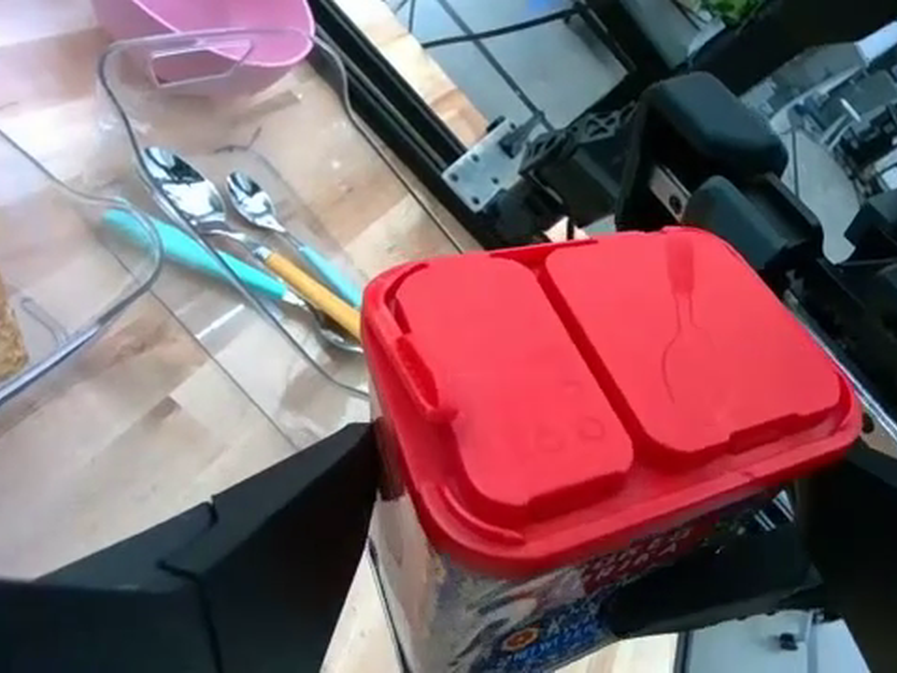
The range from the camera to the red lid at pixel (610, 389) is eight centimetres.
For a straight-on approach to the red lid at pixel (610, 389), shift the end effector zero centimetres to the right and two centimetres up.
